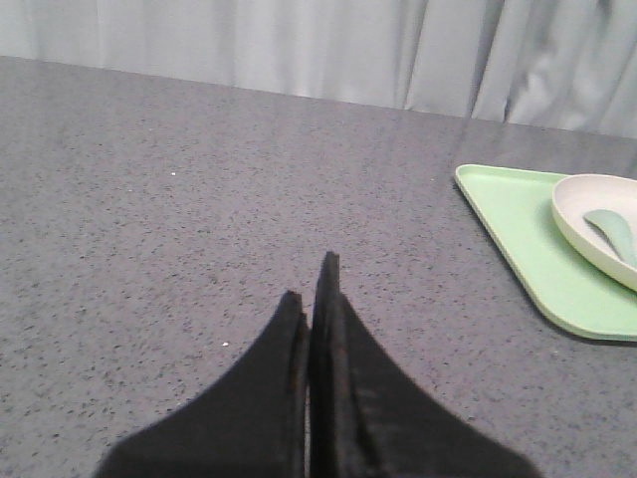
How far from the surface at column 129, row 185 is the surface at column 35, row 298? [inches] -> 6.0
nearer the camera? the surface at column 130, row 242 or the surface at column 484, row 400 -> surface at column 484, row 400
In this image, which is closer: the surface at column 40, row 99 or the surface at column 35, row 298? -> surface at column 35, row 298
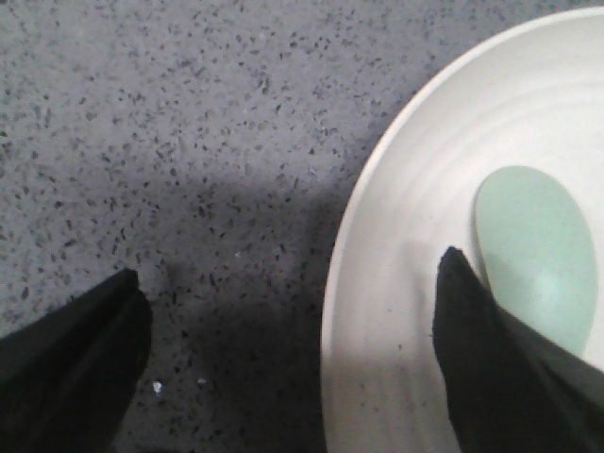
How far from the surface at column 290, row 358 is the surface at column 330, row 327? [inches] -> 1.2
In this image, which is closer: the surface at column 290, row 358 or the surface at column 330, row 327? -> surface at column 330, row 327
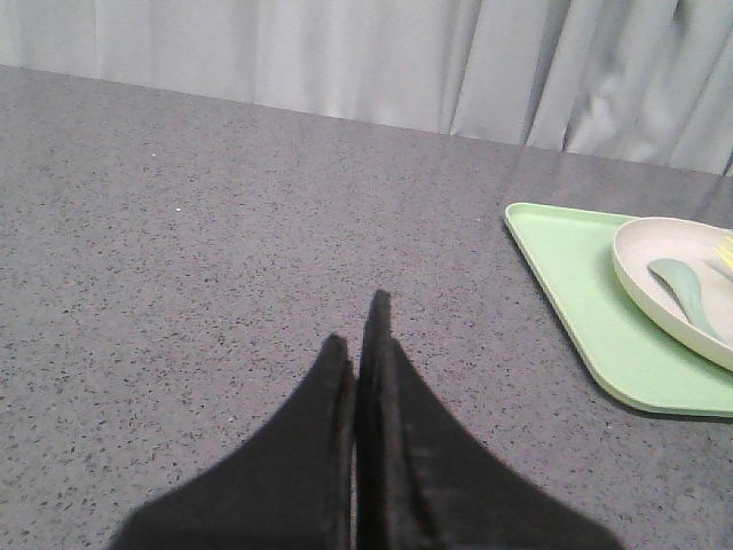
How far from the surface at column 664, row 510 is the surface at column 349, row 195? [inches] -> 14.1
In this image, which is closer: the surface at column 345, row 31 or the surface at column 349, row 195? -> surface at column 349, row 195
